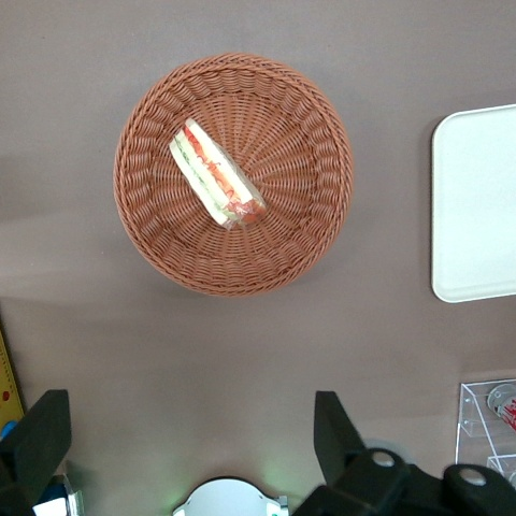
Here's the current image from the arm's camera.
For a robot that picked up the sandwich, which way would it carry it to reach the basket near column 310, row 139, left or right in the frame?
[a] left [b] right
b
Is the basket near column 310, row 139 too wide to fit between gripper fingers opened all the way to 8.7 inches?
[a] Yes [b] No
a
